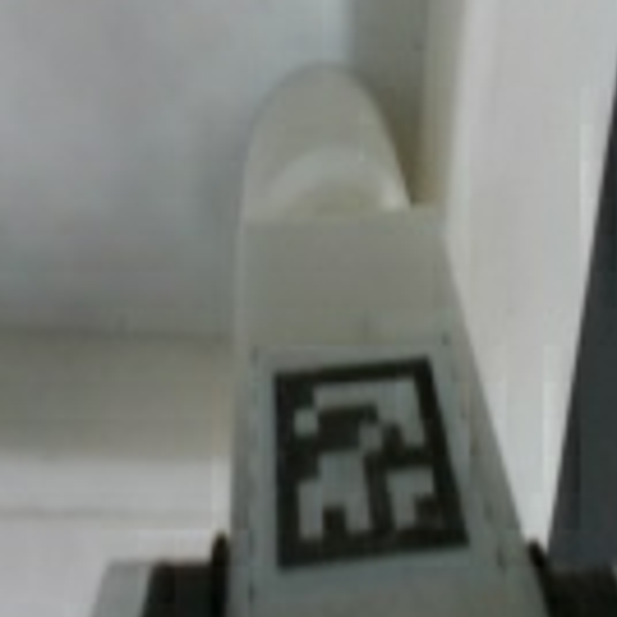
I want to know how far point (x=135, y=453) is from the camera. -> 0.135 m
Range to point (x=527, y=223)? -> 0.126 m
which of point (x=596, y=347) and point (x=550, y=218) does the camera see from farther away -> point (x=596, y=347)
